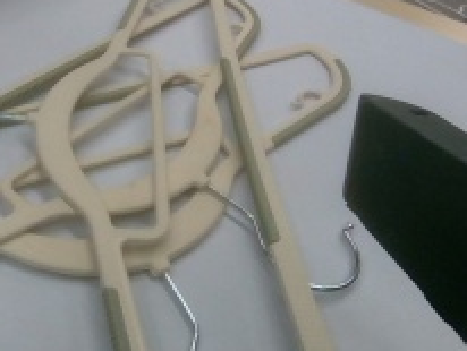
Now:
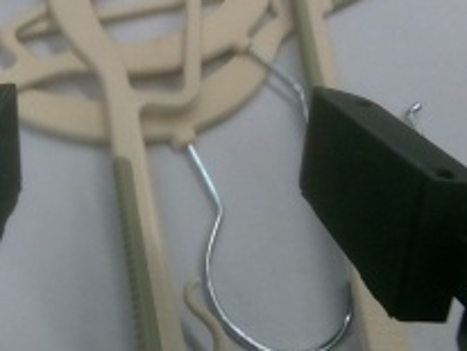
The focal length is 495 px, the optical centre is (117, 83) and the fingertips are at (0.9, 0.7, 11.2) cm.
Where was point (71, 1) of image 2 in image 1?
[57, 152]
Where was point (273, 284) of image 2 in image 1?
out of view
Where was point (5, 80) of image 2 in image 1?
[5, 224]
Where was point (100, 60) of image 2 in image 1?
[85, 202]
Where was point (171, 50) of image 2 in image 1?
[143, 191]
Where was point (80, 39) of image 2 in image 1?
[66, 185]
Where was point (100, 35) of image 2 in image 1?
[83, 180]
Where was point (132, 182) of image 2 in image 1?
[120, 309]
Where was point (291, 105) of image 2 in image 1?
[248, 231]
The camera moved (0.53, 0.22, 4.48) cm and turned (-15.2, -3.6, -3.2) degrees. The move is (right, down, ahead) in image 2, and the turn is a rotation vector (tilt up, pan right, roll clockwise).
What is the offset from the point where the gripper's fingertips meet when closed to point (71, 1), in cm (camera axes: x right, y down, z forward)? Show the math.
In image 1: (57, 152)
Lens distortion: small
With the camera's turn undone = (57, 152) rotated by (15.2, 3.6, 3.2) degrees = (89, 17)
Disparity in x = 89 - 71 = 18 px
Pixels from centre = 89 - 117 = -28 px
Depth = (focal length * move right - pixels from centre * move ahead) / disparity = (495 * 0.53 - (-28) * 4.48) / 18 = (262.35 - (-125.44)) / 18 = 387.79 / 18 = 21.5 cm
Right of the camera = (x - centre x) * depth / focal length = (71 - 117) * 21.5 / 495 = -2.0 cm
Down from the camera = (y - centre y) * depth / focal length = (1 - 83) * 21.5 / 495 = -3.6 cm
From the fingertips = (right, down, depth) - fingertips = (-2.0, -3.6, 21.5) - (0.9, 0.7, 11.2) = (-2.9, -4.3, 10.3) cm
Between the fingers? no
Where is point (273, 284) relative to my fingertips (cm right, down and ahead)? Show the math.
In image 1: out of view, so can't triangulate
Depth ≈ 15.7 cm
Right of the camera = (x - centre x) * depth / focal length = (273 - 117) * 15.7 / 495 = 4.9 cm
Down from the camera = (y - centre y) * depth / focal length = (284 - 83) * 15.7 / 495 = 6.4 cm
From the fingertips = (right, down, depth) - fingertips = (4.9, 6.4, 15.7) - (0.9, 0.7, 11.2) = (4.0, 5.7, 4.5) cm
Between the fingers? no
